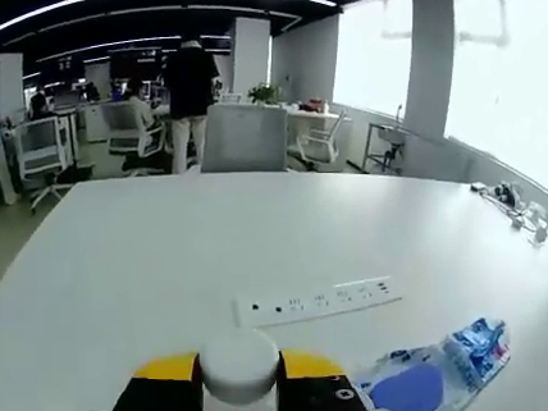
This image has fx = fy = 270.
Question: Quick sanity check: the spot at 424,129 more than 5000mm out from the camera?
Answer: no

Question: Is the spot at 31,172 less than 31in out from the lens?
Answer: no

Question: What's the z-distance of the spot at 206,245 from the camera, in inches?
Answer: 19.4in

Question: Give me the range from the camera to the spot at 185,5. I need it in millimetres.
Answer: 3853mm

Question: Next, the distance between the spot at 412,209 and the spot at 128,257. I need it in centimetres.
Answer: 79.0cm

